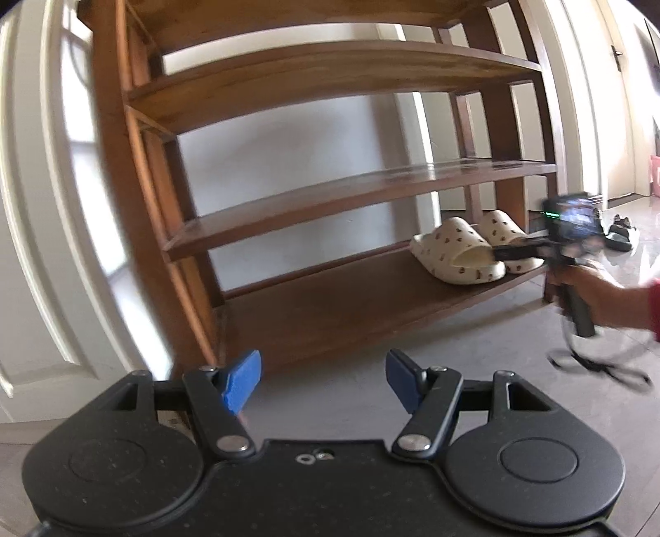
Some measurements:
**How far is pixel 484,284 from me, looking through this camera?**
~49.4 centimeters

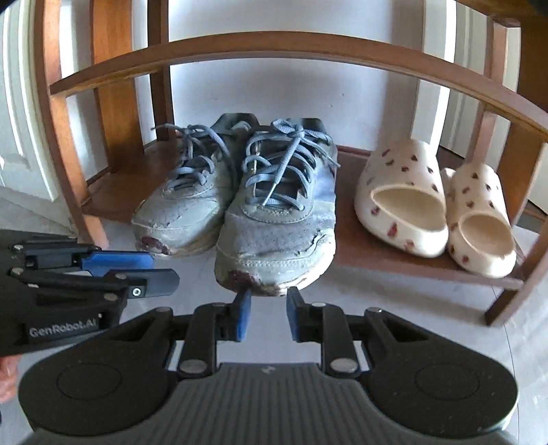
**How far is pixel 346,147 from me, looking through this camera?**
~43.8 centimeters

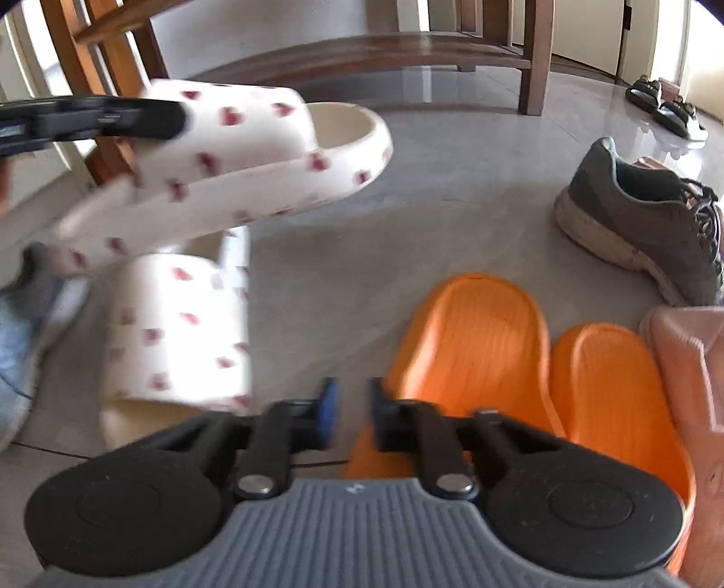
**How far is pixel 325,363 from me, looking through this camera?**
~22.5 centimeters

